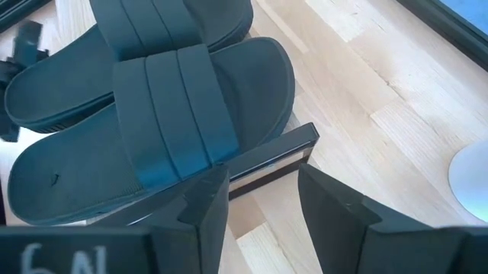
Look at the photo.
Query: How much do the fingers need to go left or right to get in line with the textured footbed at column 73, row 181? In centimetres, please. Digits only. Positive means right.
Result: -14.3
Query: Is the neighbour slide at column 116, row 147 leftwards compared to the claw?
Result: Yes
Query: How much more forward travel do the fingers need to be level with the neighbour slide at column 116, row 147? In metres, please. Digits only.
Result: 0.082
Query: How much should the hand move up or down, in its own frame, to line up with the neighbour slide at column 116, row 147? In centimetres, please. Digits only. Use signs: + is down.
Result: 2.0
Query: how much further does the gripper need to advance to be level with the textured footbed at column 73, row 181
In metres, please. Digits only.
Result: 0.070
